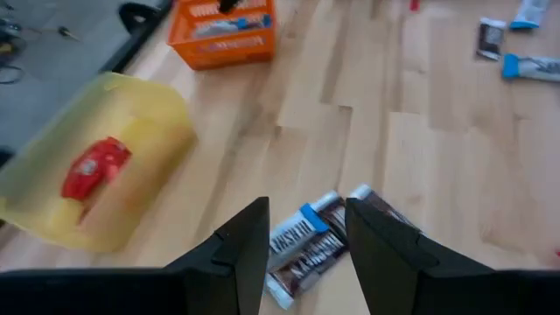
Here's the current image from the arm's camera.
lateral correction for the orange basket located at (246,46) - left
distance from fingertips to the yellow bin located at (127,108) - 35.2 centimeters
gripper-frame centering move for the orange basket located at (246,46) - left: 6.1 centimeters, then up: 6.9 centimeters
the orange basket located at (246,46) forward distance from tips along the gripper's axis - 32.3 centimeters
